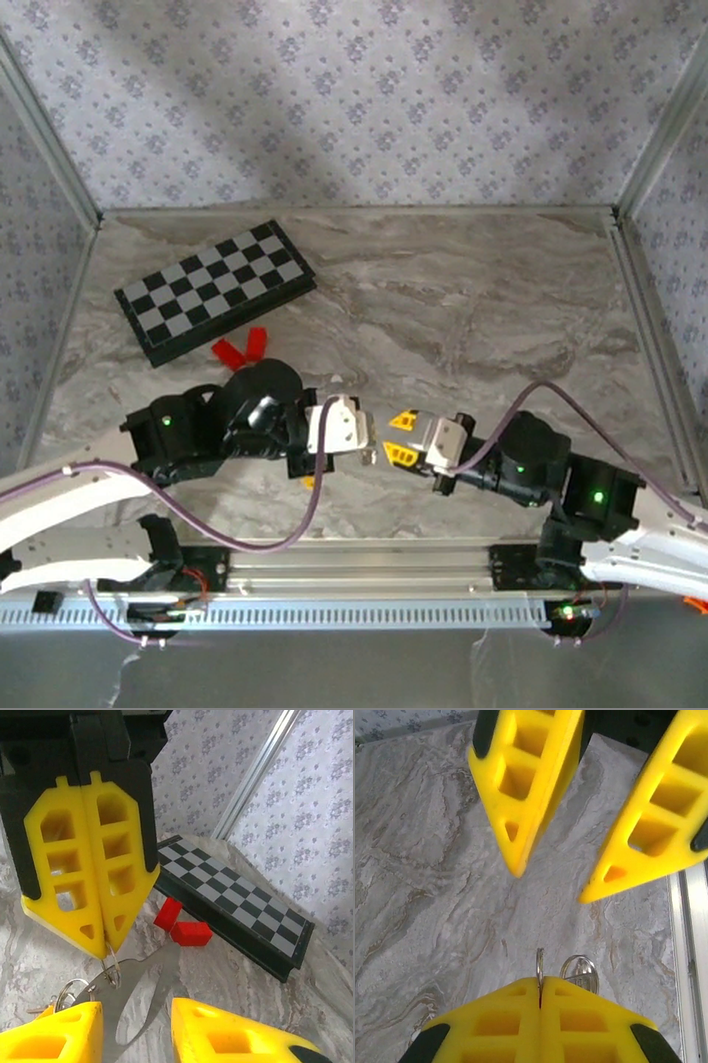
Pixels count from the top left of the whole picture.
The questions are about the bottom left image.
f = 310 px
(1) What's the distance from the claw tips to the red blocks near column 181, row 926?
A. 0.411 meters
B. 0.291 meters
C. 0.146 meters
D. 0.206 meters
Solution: A. 0.411 meters
